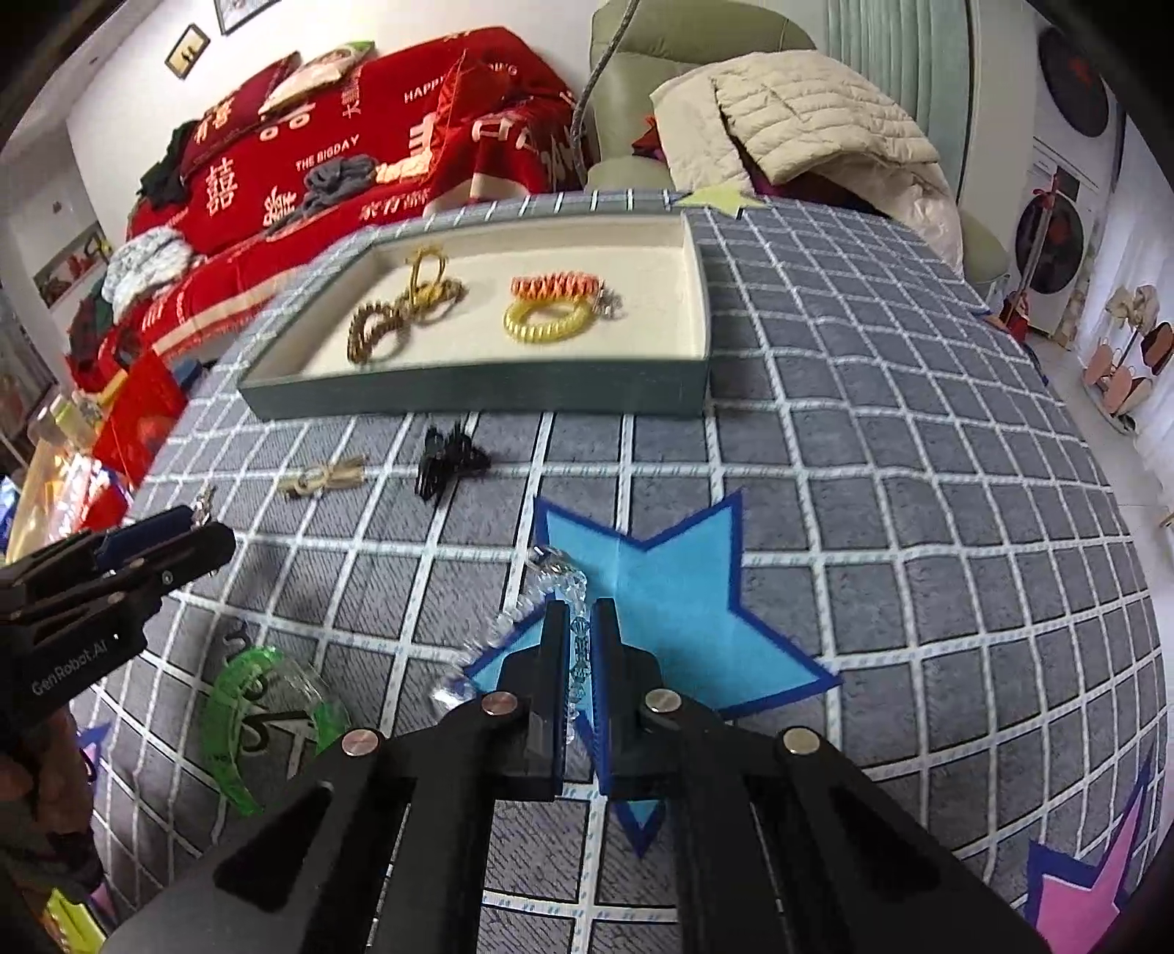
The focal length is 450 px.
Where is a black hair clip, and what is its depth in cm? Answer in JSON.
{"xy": [454, 455], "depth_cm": 19.6}
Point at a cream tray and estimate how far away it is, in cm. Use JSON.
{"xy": [642, 359], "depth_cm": 18.5}
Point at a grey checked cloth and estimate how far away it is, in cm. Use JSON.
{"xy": [939, 541], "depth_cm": 15.3}
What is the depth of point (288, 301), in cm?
37.8
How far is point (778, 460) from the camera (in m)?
0.190
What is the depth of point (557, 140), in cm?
92.1
